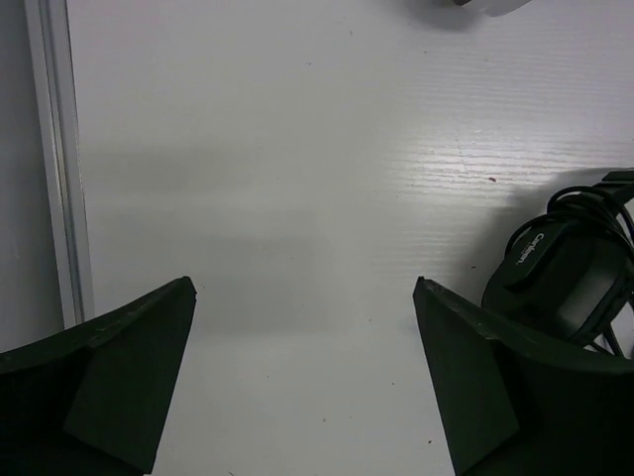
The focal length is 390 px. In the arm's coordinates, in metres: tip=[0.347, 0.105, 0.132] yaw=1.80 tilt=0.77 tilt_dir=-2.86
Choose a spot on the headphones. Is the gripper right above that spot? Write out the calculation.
Headphones: at (562, 282)
Going straight down, the gripper lands at: (318, 248)
Offset right in the image: about 0.133 m
Offset up in the image: about -0.011 m
Image right, in the arm's axes = (cos(yaw), sin(yaw)) = (cos(1.80), sin(1.80)) = (-0.227, 0.974)
Image up, in the arm's axes = (-sin(yaw), cos(yaw)) = (-0.974, -0.227)
Move = offset right * image right + offset up * image up = 0.133 * (-0.227, 0.974) + (-0.011) * (-0.974, -0.227) = (-0.019, 0.132) m
New position = tip + move = (0.347, 0.105) + (-0.019, 0.132) = (0.328, 0.237) m
Distance to move = sqrt((-0.019)^2 + 0.132^2) = 0.133 m
Lined up (within 0.02 m)? 0.133 >= 0.02, so no
